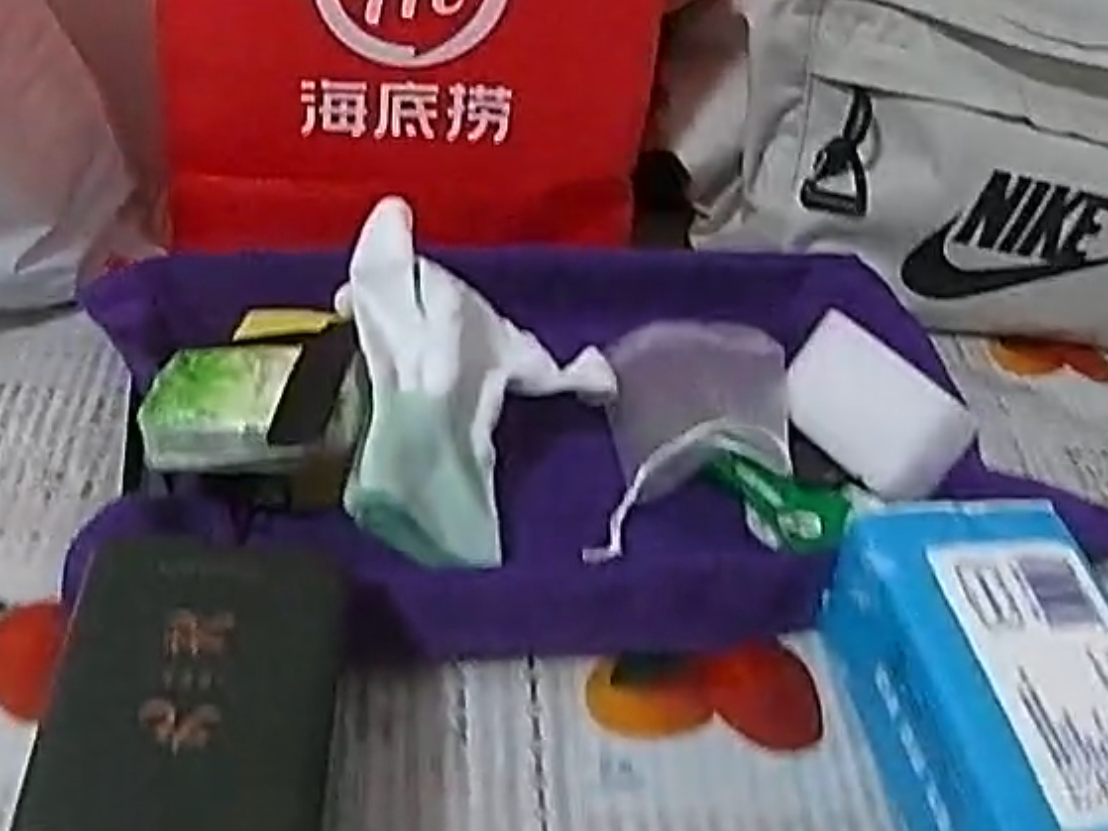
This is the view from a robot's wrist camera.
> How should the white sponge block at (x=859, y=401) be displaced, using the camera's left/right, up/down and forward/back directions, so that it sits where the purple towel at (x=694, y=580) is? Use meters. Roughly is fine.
left by 0.08, down by 0.07 and back by 0.06
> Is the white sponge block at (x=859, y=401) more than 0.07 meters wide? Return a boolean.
false
